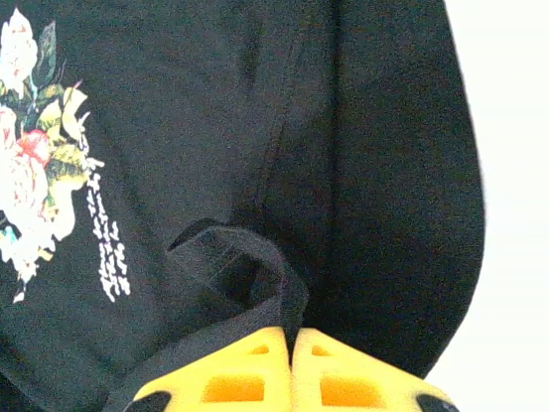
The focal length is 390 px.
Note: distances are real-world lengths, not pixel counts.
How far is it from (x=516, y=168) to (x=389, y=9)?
0.08 meters

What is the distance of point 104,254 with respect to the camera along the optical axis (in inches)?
10.44

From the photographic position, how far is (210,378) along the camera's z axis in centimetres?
7.0

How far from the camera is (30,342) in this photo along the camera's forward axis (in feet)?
1.06

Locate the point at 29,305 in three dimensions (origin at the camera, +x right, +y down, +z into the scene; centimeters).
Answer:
(-19.9, 8.0, 31.9)

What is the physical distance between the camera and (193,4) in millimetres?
215

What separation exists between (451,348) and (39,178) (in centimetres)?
29.7

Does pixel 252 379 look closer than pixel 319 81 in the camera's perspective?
Yes

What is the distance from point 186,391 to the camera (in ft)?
0.21

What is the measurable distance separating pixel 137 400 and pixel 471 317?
0.14m

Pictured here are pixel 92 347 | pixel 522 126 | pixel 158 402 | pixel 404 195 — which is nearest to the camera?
pixel 158 402

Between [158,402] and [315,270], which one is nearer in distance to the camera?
[158,402]

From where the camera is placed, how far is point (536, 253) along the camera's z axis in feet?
0.46

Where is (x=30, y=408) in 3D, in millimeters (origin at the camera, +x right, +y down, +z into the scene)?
(-208, 173, 335)

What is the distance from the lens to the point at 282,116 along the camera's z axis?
18.0cm

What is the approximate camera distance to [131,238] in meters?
0.25

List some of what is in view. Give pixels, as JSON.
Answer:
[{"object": "black hem", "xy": [241, 260]}]
